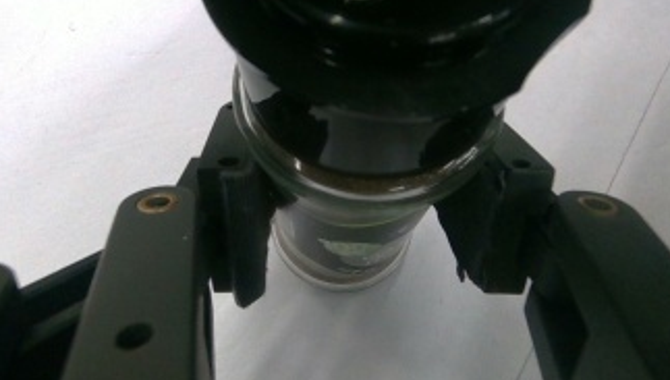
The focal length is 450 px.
the point at column 513, row 264 z-depth: 6.4 centimetres
the point at column 34, row 104 z distance from camera: 15.5 centimetres
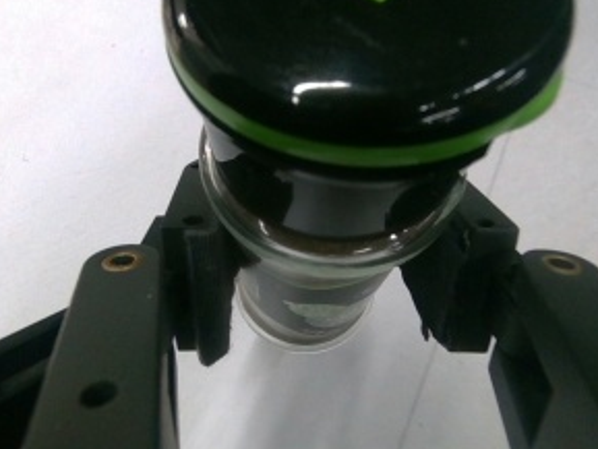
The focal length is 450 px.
the point at column 526, row 129 z-depth: 20.6 centimetres
the point at column 170, row 189 z distance from camera: 19.4 centimetres
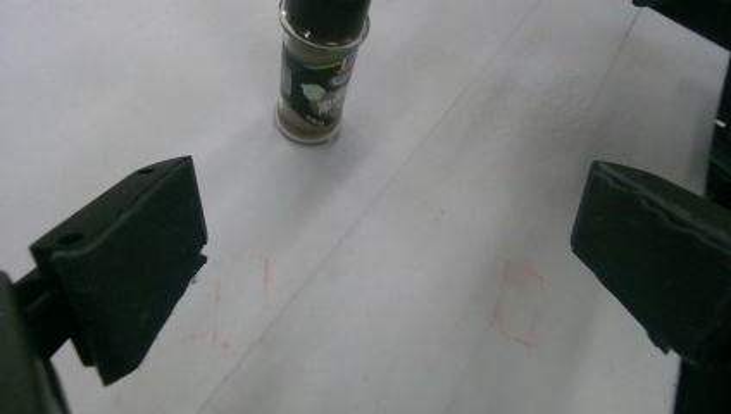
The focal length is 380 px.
the point at column 623, row 133 z-depth: 31.2 centimetres
the jar at column 314, row 81 z distance from camera: 18.7 centimetres
